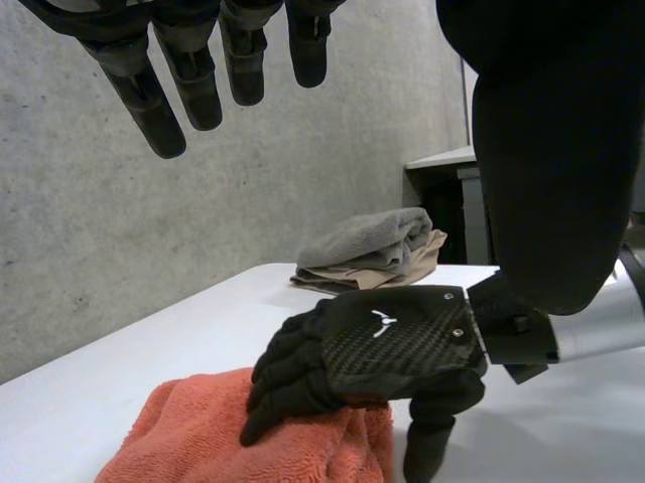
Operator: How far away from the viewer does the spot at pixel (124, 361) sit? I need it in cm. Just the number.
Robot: 57
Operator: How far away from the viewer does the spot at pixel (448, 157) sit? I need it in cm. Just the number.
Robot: 175
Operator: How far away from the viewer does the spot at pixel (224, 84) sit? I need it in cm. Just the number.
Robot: 92
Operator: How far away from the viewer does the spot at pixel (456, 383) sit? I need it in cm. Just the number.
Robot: 22
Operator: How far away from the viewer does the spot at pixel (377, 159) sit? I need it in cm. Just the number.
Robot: 156
